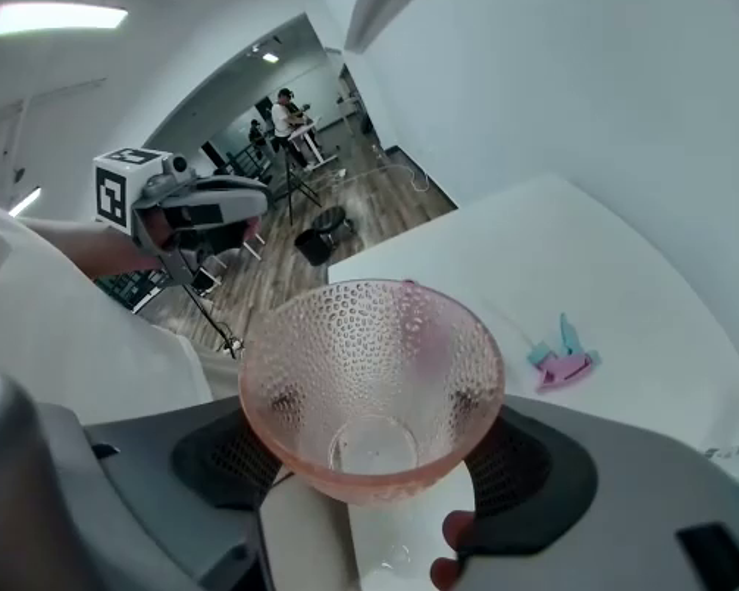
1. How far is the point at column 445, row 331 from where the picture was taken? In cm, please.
Approximately 8.6 cm.
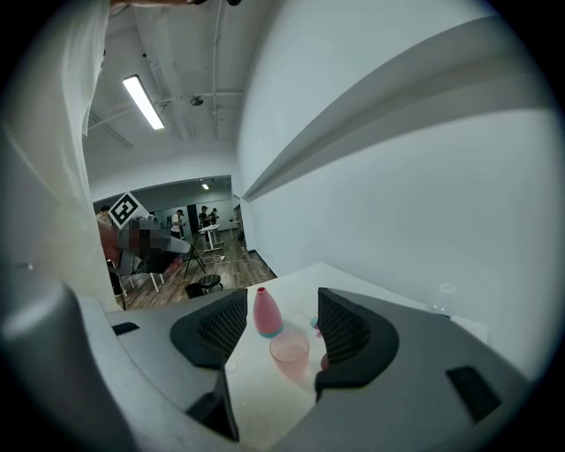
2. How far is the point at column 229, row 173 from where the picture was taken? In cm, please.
Approximately 322.9 cm.
